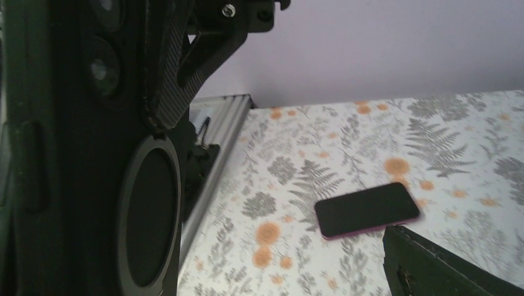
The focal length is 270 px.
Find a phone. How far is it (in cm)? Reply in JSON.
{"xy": [359, 212], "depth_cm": 40.6}
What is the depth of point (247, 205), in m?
0.481
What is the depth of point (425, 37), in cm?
54.2
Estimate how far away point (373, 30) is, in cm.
55.7
